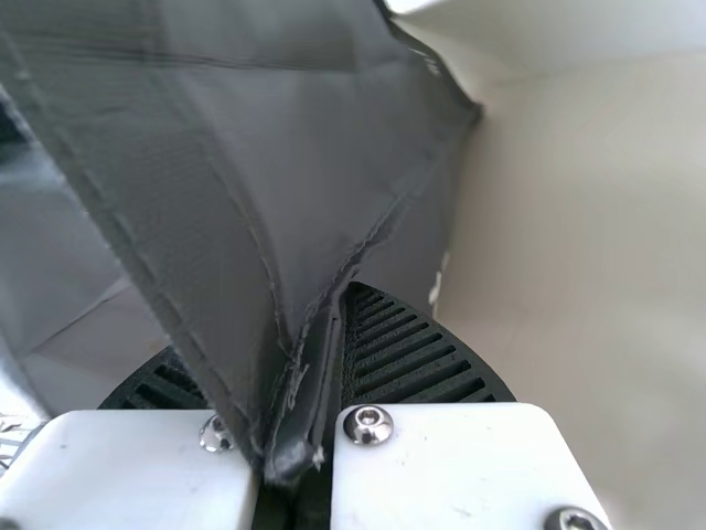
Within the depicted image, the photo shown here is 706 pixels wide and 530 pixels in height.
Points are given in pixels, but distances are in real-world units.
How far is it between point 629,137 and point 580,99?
2.30 inches

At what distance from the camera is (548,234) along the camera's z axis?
296 mm

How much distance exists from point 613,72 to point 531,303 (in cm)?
18.4

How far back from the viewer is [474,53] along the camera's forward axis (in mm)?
370

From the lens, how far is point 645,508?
0.647ft

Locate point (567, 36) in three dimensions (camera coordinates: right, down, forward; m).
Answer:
(0.157, -0.167, 0.315)

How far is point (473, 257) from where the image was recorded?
0.334 meters

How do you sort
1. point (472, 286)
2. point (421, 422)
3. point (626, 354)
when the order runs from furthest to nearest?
point (472, 286) → point (626, 354) → point (421, 422)

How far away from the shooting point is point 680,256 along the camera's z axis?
23.1cm

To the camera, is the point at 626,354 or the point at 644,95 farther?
the point at 644,95

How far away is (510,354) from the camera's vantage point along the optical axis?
278 millimetres

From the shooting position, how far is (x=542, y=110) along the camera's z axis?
1.140 feet

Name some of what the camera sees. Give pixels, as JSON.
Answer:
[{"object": "bag", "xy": [298, 145]}]

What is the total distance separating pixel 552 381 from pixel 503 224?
0.407ft

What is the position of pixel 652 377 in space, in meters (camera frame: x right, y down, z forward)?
(0.151, 0.057, 0.217)

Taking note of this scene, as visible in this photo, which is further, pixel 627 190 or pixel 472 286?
pixel 472 286

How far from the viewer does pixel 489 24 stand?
338 mm

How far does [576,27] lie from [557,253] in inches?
6.43
